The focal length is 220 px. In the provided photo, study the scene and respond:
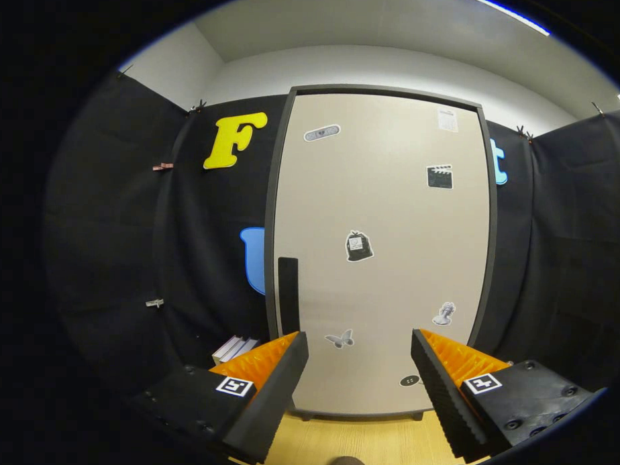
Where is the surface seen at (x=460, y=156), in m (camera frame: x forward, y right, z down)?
(0.280, 0.239, -0.152)

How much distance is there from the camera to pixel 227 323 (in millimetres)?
851

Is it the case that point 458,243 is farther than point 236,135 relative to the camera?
No

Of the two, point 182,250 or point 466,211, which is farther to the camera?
point 182,250

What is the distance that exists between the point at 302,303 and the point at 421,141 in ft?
1.16

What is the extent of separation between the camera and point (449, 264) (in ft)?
0.94

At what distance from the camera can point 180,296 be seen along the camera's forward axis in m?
0.85

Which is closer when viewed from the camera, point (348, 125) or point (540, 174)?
point (348, 125)

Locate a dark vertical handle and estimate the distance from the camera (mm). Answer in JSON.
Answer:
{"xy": [288, 296], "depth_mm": 338}

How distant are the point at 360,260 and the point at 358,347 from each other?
17.4 centimetres

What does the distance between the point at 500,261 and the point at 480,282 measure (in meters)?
0.69

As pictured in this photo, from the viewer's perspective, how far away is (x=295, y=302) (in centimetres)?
33.5

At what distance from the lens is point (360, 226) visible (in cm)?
31.2

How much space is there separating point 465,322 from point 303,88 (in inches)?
22.93

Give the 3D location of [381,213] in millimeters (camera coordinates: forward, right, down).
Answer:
(306, 103, -32)

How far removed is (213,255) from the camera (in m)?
0.87

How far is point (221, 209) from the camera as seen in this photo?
87.0 cm

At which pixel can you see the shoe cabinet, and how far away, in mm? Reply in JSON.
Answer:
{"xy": [390, 212], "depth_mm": 303}

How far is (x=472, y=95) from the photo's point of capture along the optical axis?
28.11 inches
